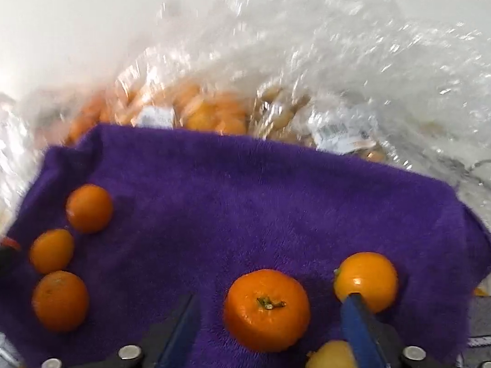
Q: Judging by the image, how wide do you think the orange located at column 267, row 305 is?
A: 1.6 inches
Q: How far back from the lens is the orange located at column 267, row 305?
A: 4.8 inches
Q: What's the range from the camera to the purple towel located at column 206, row 210?
A: 8.0 inches
